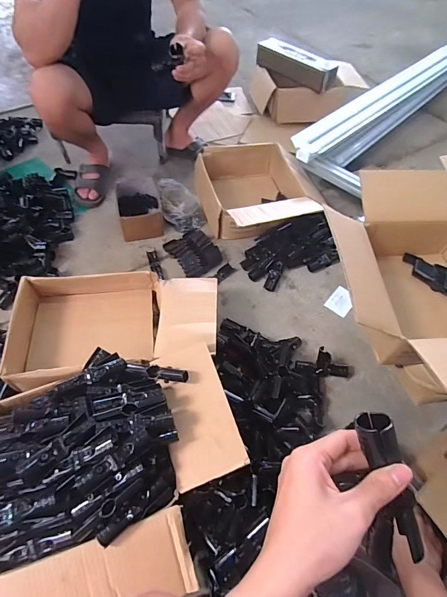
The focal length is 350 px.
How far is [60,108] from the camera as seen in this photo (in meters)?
0.920

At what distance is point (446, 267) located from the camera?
0.921 m

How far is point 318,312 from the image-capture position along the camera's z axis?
1006 mm

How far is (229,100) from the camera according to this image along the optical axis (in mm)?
1681

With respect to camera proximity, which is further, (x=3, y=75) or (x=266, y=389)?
(x=3, y=75)

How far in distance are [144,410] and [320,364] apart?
46.3 cm

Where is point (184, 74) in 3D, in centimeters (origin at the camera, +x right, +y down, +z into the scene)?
(-9.6, -54.6, 85.5)

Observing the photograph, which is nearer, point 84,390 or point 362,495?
point 362,495

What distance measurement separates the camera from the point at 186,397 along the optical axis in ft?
2.278

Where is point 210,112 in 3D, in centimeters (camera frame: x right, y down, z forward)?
(-5.7, -81.7, 153.8)

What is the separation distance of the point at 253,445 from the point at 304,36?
2517mm

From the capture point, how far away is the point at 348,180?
3.911 feet

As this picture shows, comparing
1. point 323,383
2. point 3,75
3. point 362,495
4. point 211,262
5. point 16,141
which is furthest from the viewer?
point 3,75

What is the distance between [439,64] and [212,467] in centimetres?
187.3

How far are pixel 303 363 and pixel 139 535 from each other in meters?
0.516

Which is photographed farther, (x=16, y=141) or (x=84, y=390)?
(x=16, y=141)

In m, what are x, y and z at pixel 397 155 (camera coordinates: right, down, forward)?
(0.715, -0.585, 1.440)

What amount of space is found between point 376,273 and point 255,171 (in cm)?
76.0

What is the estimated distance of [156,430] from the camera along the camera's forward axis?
60.8 centimetres

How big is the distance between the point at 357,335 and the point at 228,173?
0.729m

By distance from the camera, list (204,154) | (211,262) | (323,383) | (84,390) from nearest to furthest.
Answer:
(84,390) → (323,383) → (211,262) → (204,154)

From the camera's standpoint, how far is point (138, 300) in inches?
37.87

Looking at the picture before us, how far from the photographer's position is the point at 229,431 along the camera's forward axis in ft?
2.162
